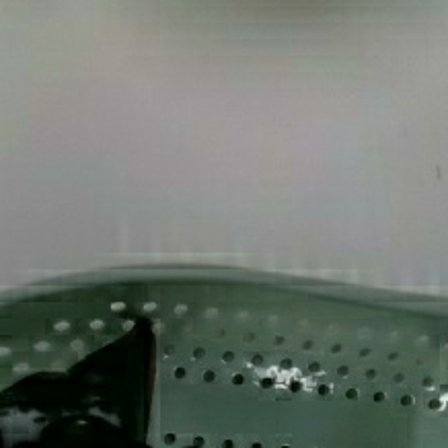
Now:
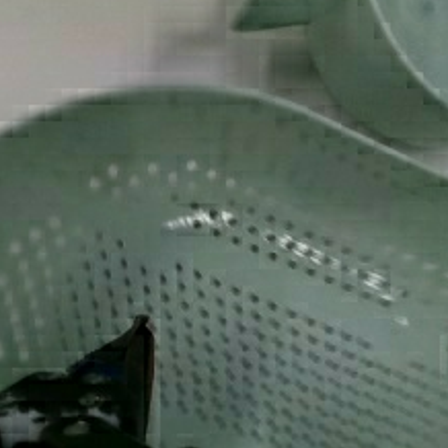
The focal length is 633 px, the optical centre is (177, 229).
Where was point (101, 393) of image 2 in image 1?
on the gripper
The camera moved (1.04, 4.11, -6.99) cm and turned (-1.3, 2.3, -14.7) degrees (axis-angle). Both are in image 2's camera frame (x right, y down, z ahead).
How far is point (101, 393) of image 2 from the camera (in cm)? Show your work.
Same point in image 1: it moves with the camera, so can't triangulate
Depth ≈ 11.4 cm
